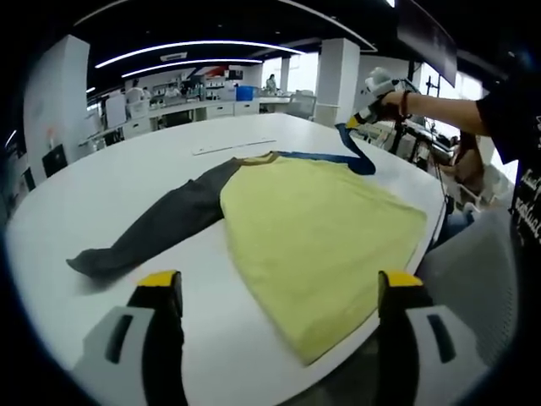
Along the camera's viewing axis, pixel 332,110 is 3711 millimeters out.
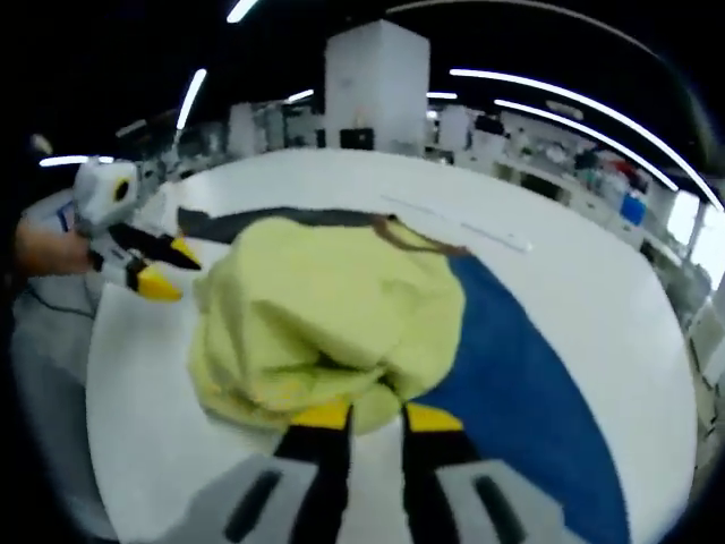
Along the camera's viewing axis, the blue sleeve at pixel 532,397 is 132 millimeters out.
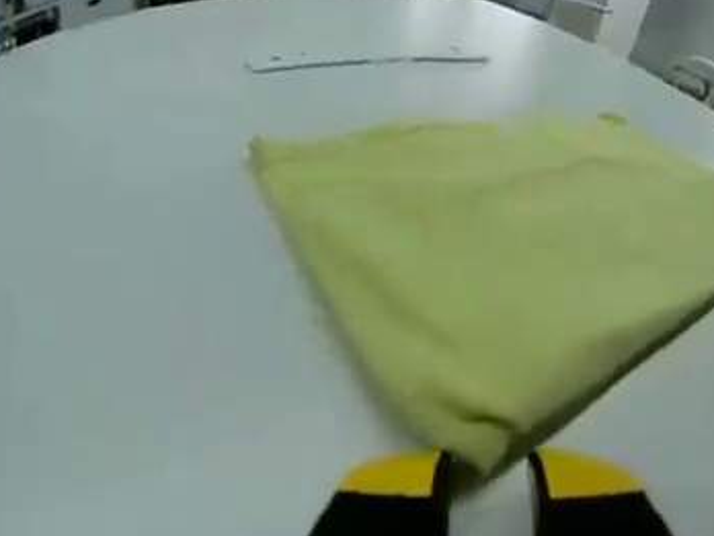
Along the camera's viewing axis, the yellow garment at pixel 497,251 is 204 millimeters out.
